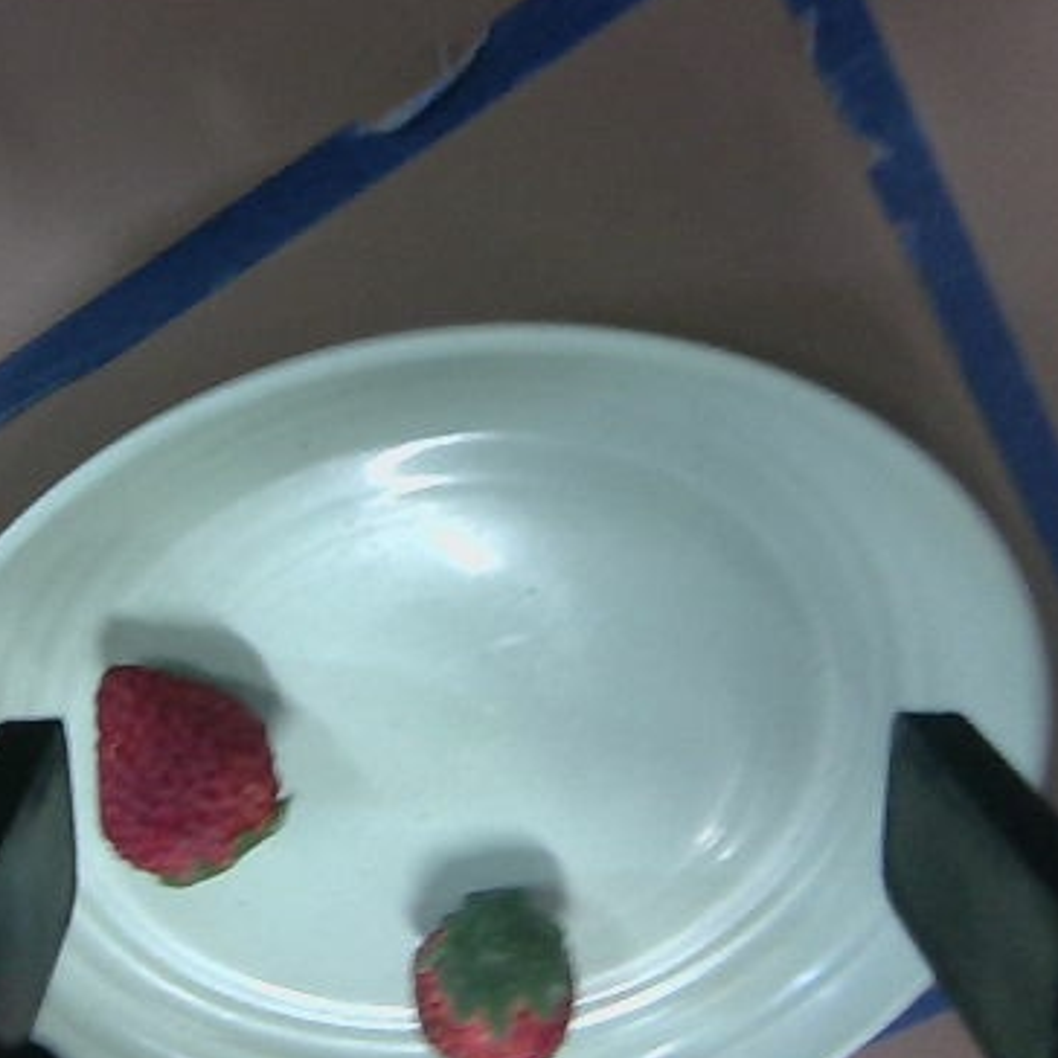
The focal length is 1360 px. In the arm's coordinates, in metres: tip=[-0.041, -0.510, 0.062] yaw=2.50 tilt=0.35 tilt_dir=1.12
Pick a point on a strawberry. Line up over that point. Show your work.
Strawberry: pixel (190, 800)
Where the gripper would land: (428, 455)
Gap right in the picture ≈ -0.041 m
Gap up in the picture ≈ -0.051 m
Picture right, in the arm's axes = (cos(yaw), sin(yaw)) = (cos(2.50), sin(2.50)) = (-0.801, 0.598)
Picture up, in the arm's axes = (-sin(yaw), cos(yaw)) = (-0.598, -0.801)
Move = gap right * picture right + gap up * picture up = -0.041 * (-0.801, 0.598) + (-0.051) * (-0.598, -0.801) = (0.063, 0.016) m
New position = tip + move = (-0.041, -0.510) + (0.063, 0.016) = (0.022, -0.494) m
Length of the move = sqrt(0.063^2 + 0.016^2) = 0.065 m
Lined up already (within 0.02 m)? 0.065 >= 0.02, so no
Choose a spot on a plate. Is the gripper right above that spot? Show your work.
Plate: pixel (576, 608)
Where the gripper would land: (428, 455)
Gap right in the picture ≈ 0.025 m
Gap up in the picture ≈ -0.035 m
Picture right, in the arm's axes = (cos(yaw), sin(yaw)) = (cos(2.50), sin(2.50)) = (-0.801, 0.598)
Picture up, in the arm's axes = (-sin(yaw), cos(yaw)) = (-0.598, -0.801)
Move = gap right * picture right + gap up * picture up = 0.025 * (-0.801, 0.598) + (-0.035) * (-0.598, -0.801) = (0.001, 0.043) m
New position = tip + move = (-0.041, -0.510) + (0.001, 0.043) = (-0.040, -0.467) m
Length of the move = sqrt(0.001^2 + 0.043^2) = 0.043 m
Lined up (within 0.02 m)? 0.043 >= 0.02, so no
